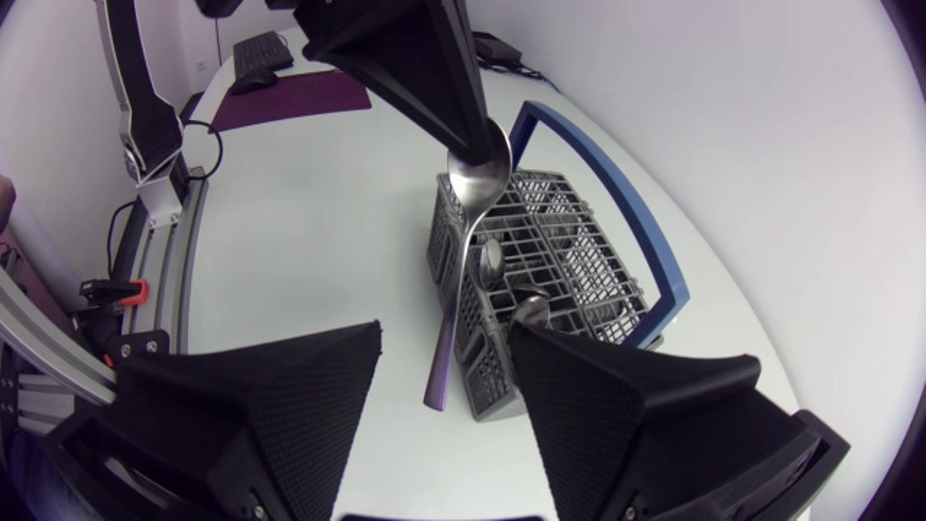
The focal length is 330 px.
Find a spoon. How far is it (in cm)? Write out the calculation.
Position in the image: (489, 255)
Endpoints: (491, 239), (491, 285)
Apparent span = 285 − 239 = 46 px
Actual span ≈ 3.3 cm
Depth = focal length × actual span ÷ apparent span = 330 × 3.3 ÷ 46 = 23.7 cm
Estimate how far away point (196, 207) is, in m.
0.35
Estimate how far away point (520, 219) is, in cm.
29.2
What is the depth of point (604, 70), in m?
0.71
